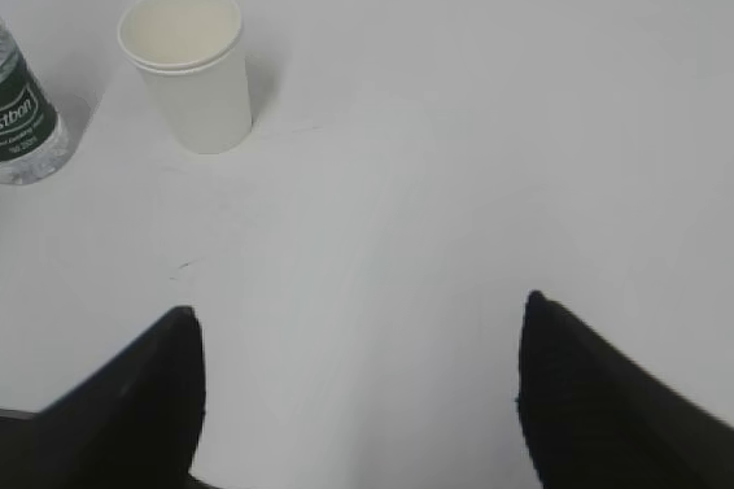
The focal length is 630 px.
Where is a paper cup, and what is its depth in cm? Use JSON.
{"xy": [178, 34], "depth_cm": 41.5}
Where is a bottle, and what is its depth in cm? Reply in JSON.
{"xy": [5, 122], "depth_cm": 37.8}
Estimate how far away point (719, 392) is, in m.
0.33
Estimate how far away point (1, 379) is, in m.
0.34
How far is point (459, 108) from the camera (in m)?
0.45
